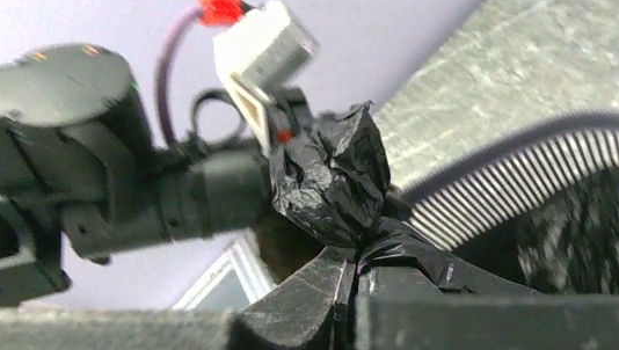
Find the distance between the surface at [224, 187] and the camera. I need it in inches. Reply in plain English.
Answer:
The surface at [224, 187] lies at roughly 11.4 in from the camera.
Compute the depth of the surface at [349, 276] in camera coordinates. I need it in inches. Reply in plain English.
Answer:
The surface at [349, 276] has a depth from the camera of 3.8 in.
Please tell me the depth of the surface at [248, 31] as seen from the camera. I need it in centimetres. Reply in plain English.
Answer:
Seen from the camera, the surface at [248, 31] lies at a depth of 25.4 cm.
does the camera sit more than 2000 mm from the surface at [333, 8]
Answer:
No.
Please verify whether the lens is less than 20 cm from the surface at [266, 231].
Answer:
No.
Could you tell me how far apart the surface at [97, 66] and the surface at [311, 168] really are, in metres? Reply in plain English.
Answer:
A string stretched from the surface at [97, 66] to the surface at [311, 168] would measure 0.166 m.
